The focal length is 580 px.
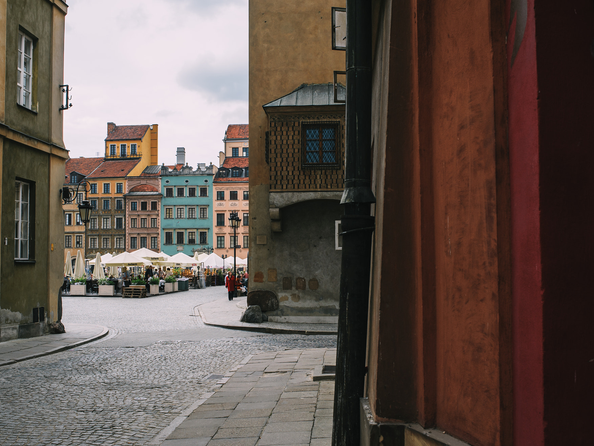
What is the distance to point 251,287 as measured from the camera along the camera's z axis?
1857 centimetres

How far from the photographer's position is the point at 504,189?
2.82 metres

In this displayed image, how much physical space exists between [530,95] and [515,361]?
1188 mm

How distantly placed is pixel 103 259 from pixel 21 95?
27286 millimetres

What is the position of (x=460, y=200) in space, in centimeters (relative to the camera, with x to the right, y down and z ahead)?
(90, -12, 321)

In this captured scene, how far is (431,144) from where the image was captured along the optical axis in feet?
12.0

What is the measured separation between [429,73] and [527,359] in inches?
75.6

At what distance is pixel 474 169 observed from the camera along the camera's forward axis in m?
3.06

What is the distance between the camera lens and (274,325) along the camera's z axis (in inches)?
678

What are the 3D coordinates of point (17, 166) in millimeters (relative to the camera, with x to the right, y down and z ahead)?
(-6777, -1358, 13889)

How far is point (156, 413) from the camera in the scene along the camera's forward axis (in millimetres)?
6716

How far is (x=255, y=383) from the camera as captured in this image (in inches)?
326

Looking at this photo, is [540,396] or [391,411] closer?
[540,396]

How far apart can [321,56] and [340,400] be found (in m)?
16.7

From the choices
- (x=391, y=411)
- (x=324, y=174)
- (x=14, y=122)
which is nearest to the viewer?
(x=391, y=411)

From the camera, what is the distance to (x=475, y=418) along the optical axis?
3.00 meters

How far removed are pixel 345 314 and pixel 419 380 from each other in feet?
1.97

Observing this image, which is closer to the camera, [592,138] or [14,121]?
[592,138]

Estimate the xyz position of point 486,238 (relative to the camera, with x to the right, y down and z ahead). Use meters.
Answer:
(0.94, 0.08, 2.91)

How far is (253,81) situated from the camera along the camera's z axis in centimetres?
1907

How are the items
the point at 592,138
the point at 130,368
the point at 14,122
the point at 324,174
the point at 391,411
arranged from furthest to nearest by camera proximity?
1. the point at 324,174
2. the point at 14,122
3. the point at 130,368
4. the point at 391,411
5. the point at 592,138

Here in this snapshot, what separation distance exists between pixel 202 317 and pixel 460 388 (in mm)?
17516

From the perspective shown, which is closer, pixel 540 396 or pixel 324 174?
pixel 540 396
